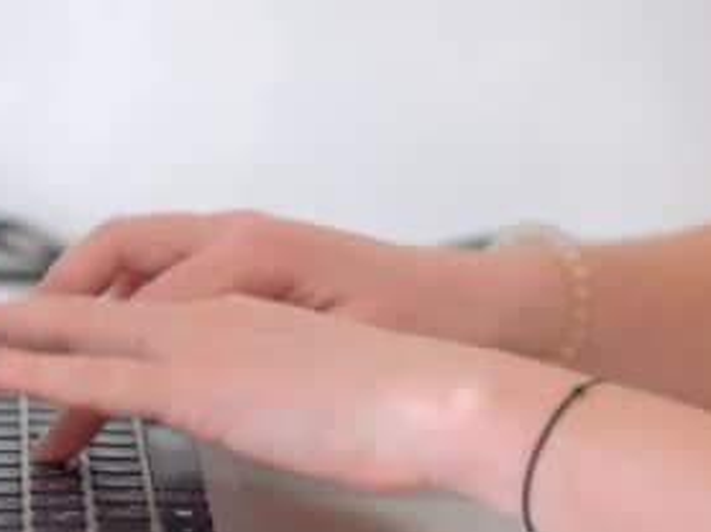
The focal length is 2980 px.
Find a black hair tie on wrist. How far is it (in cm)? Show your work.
Location: (543, 448)
Opposite edges: (520, 520), (589, 379)
Size in pixels = √((589 − 520)² + (520 − 379)²) = 157 px
Physical size ≈ 4.3 cm
Distance from the camera = focal length × physical size / size in pixels = 2980 × 4.3 / 157 = 81.6 cm
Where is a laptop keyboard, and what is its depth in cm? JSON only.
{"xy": [16, 494], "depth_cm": 86.3}
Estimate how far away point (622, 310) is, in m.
1.05
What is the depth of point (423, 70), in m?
1.40
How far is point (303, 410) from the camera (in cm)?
83.5
